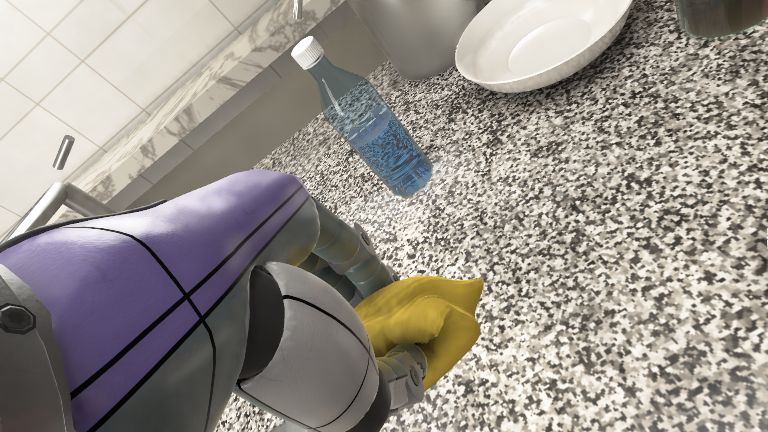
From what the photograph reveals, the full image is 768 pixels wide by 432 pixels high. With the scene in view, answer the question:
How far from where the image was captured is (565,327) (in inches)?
17.11

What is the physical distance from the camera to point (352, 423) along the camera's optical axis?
0.356ft

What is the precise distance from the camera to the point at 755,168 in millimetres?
420

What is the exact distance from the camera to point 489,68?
72.1 cm

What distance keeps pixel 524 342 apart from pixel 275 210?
399 mm

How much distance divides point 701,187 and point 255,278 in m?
0.485

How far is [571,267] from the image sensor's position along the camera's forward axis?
46.6cm

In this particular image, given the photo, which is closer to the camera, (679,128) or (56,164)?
(679,128)

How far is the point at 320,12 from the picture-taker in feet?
3.486

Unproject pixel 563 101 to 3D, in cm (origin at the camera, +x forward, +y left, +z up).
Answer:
(61.0, -24.3, 15.5)

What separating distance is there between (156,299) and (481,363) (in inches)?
17.38

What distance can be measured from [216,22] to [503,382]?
1.166 metres

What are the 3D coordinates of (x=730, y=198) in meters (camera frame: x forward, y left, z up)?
(0.417, -0.321, 0.016)

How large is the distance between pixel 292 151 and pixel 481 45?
0.458 m

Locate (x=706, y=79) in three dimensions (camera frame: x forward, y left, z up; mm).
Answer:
(504, -361, 153)

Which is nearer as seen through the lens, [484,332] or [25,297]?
[25,297]

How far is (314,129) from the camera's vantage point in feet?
3.248

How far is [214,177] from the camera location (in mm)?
1652

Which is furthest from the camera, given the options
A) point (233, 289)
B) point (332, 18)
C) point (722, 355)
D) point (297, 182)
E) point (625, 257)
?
point (332, 18)

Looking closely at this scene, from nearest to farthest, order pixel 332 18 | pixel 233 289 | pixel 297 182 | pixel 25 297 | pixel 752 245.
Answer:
1. pixel 25 297
2. pixel 233 289
3. pixel 297 182
4. pixel 752 245
5. pixel 332 18

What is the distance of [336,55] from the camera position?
4.899 feet

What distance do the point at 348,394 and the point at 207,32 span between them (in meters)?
1.315

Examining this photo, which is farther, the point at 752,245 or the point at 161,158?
the point at 161,158
